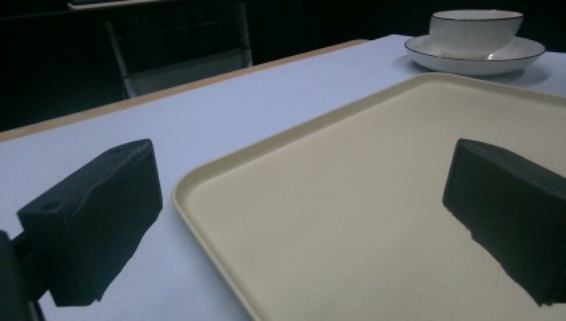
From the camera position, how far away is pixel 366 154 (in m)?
0.260

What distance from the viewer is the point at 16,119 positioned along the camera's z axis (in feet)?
4.351

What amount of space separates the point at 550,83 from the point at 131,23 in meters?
1.437

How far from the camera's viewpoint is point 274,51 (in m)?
1.500

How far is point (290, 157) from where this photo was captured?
262 mm

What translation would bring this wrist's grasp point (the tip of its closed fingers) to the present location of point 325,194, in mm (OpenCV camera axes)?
(27, 30, 109)

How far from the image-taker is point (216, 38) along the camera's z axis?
1417mm

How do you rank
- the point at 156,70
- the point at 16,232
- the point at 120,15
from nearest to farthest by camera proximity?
1. the point at 16,232
2. the point at 120,15
3. the point at 156,70

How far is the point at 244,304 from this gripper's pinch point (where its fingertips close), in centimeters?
8.0

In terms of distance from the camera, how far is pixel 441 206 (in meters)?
0.199

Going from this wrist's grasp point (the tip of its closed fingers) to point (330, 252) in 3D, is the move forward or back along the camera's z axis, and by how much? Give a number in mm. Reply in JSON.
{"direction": "forward", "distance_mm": 65}

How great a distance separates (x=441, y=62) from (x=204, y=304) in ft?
1.399

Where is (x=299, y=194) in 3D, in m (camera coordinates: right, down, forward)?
(0.012, 0.025, 0.218)

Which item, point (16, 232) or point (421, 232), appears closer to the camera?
point (421, 232)

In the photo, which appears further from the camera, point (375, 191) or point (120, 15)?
point (120, 15)

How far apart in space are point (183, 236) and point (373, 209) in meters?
0.130

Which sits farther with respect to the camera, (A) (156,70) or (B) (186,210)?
(A) (156,70)

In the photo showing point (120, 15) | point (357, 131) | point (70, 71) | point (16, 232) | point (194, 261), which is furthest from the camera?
point (70, 71)

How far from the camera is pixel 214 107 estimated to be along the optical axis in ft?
1.241

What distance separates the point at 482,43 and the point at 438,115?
0.196 meters

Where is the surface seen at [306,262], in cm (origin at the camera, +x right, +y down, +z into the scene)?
(1.3, 5.9, 16.7)

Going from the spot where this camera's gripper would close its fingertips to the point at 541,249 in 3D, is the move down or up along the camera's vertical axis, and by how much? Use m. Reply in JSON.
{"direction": "down", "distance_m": 0.022}

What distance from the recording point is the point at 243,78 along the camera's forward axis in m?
0.474

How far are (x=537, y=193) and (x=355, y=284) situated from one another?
0.115 meters

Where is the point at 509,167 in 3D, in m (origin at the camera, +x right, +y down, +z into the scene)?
(0.049, 0.002, 0.062)

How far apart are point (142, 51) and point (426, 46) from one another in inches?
50.37

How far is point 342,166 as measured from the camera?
0.246m
